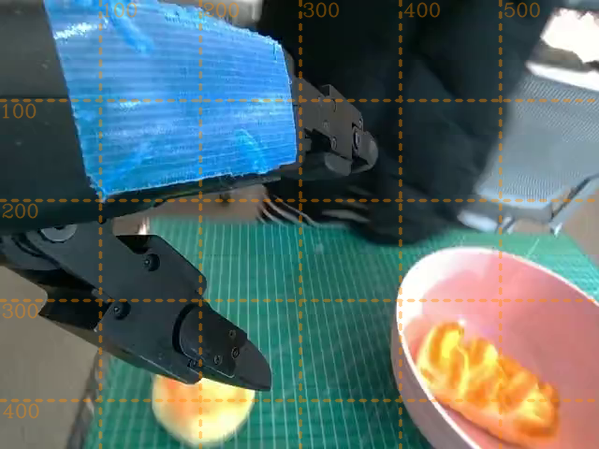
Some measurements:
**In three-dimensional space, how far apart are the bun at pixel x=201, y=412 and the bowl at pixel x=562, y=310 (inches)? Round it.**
12 inches

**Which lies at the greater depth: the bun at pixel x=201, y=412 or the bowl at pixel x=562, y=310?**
the bowl

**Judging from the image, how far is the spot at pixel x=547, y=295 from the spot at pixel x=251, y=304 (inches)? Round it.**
11 inches

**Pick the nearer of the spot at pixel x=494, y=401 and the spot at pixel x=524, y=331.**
the spot at pixel x=494, y=401

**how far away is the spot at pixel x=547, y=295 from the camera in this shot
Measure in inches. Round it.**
13 inches

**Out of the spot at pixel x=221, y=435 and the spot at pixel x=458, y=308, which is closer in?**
the spot at pixel x=221, y=435

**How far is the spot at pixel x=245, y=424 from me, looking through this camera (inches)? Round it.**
11 inches

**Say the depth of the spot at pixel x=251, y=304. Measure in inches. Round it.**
14 inches

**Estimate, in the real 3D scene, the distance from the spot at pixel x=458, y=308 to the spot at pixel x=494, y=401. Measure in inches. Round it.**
4 inches

